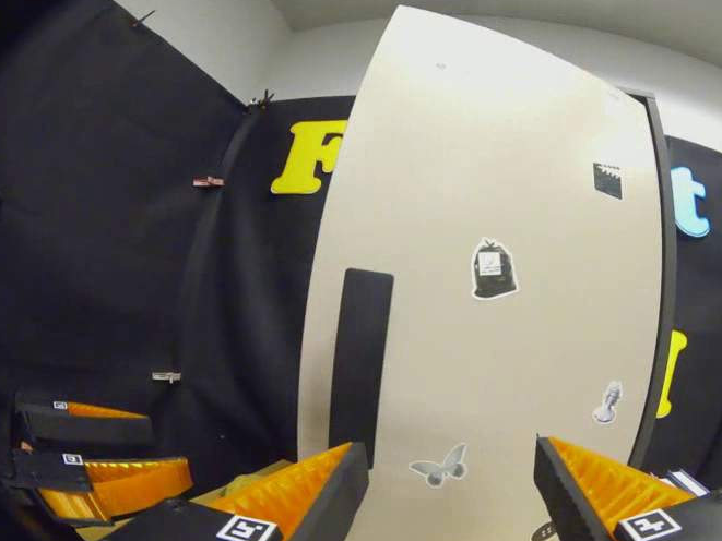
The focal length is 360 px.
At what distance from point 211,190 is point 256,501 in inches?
45.49

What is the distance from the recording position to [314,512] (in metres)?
0.087

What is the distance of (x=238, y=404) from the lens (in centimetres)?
94.0

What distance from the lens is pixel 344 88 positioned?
3.941 feet

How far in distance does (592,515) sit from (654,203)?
14.08 inches

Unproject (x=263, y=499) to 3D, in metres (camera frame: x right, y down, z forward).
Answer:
(-0.040, 0.086, 0.094)

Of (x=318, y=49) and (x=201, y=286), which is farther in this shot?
(x=318, y=49)

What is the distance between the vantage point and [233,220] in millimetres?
1042

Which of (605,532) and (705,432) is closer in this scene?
(605,532)

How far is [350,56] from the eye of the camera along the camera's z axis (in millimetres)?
1253

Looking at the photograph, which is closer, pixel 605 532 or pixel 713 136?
pixel 605 532

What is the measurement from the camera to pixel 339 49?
1.291 m

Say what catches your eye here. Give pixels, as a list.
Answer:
- cabinet door [498,324]

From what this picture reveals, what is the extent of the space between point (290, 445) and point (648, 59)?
6.727ft

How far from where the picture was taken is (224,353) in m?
0.965

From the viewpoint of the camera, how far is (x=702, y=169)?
2.072 ft

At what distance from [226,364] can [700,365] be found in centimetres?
135.1

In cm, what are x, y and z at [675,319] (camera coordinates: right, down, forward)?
(79.8, 13.6, 62.4)
